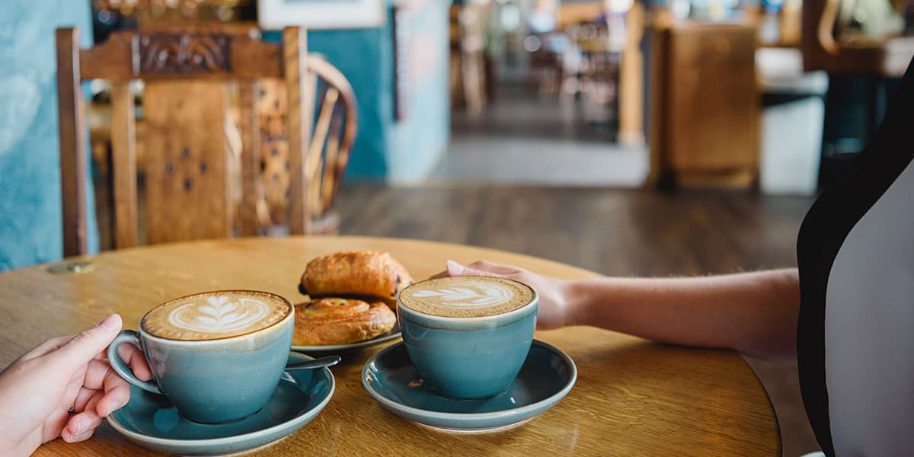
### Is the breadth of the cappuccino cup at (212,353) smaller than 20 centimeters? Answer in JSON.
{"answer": true}

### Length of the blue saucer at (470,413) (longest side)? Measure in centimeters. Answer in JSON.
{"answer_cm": 14.4}

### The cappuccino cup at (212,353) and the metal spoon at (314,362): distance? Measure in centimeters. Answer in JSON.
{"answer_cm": 11.5}

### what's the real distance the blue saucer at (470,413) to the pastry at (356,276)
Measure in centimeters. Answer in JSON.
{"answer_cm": 27.5}

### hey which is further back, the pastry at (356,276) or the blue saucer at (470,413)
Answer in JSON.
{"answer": "pastry"}

